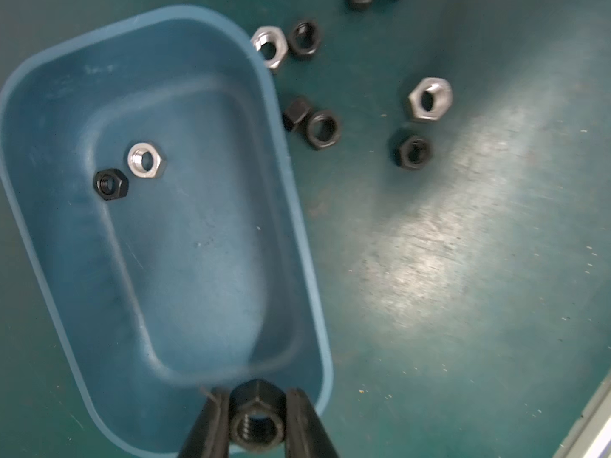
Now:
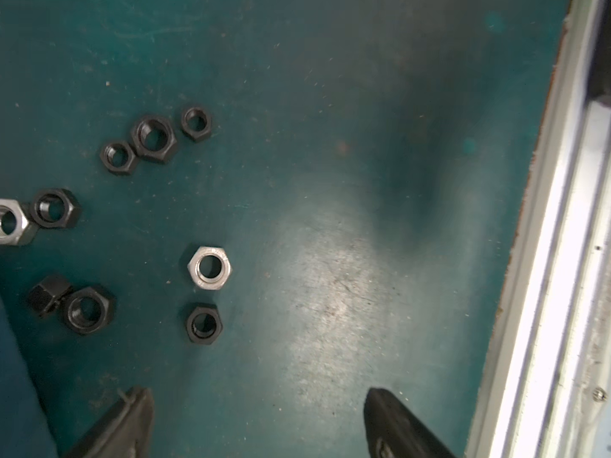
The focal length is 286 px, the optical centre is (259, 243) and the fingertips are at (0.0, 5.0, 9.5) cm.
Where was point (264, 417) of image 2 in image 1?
[448, 246]
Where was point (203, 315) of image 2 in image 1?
[416, 144]
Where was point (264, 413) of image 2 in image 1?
[449, 243]
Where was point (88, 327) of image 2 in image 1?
[323, 142]
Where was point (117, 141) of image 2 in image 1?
out of view
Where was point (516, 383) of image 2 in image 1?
out of view
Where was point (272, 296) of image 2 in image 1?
[476, 137]
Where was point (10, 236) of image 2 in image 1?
[270, 60]
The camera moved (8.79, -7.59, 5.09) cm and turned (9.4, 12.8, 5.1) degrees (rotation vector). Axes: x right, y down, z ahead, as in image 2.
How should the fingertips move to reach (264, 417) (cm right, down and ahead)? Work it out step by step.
Match in image 1: (448, 246)
Lens distortion: small, but non-square pixels can throw off triangulation
Depth by eye ≈ 18.5 cm
Right of the camera ≈ 0.3 cm
Down from the camera ≈ 10.5 cm
Offset = (right, down, depth) - fingertips = (0.3, 10.5, 18.5) - (0.0, 5.0, 9.5) = (0.3, 5.5, 9.0) cm
If I closed now, would that point be between the fingertips? no
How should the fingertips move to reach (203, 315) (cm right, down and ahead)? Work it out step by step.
Match in image 1: (416, 144)
Lens distortion: small
Without the rotation = (416, 144) rotated by (-9.4, -12.8, -5.1) degrees = (330, 191)
Parallax in x = 330 - 203 = 127 px
Pixels from centre = 330 - 259 = 71 px
Depth = (focal length · move right - pixels from centre · move ahead) / parallax = (286 · 8.79 - 71 · 5.09) / 127 = (2513.94 - 361.39) / 127 = 2152.55 / 127 = 16.9 cm
Right of the camera ≈ -3.3 cm
Down from the camera ≈ 3.9 cm
Offset = (right, down, depth) - fingertips = (-3.3, 3.9, 16.9) - (0.0, 5.0, 9.5) = (-3.3, -1.1, 7.4) cm
If I closed now, would that point be between the fingertips? no
